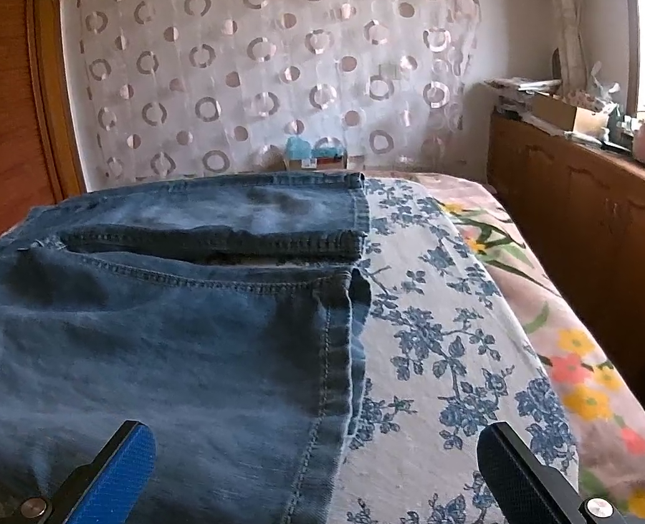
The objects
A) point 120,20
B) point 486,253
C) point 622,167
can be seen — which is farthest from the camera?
point 120,20

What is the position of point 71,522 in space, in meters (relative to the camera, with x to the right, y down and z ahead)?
(-0.051, 0.050, 0.053)

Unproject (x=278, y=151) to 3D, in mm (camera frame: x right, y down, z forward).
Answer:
(-232, -598, 2039)

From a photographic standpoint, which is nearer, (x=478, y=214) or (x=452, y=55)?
(x=478, y=214)

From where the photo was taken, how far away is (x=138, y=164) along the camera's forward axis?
2035mm

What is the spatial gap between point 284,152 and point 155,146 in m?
0.73

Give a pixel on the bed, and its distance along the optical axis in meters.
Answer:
(586, 354), 0.489 meters

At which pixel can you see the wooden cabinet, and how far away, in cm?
(597, 216), 115.1 cm

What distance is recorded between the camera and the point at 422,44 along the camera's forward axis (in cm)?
175.7

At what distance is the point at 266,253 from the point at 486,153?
204.4cm

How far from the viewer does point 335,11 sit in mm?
1708

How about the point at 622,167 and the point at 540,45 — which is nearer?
the point at 622,167

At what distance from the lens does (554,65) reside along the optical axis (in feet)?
5.65

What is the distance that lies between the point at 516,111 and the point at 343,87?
2.931 ft

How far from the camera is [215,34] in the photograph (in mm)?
1746

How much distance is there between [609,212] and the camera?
1.08 meters

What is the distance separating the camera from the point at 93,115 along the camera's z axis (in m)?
1.89

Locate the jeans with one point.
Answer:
(130,342)

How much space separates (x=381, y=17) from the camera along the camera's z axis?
171.0 cm

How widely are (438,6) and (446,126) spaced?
2.216 feet
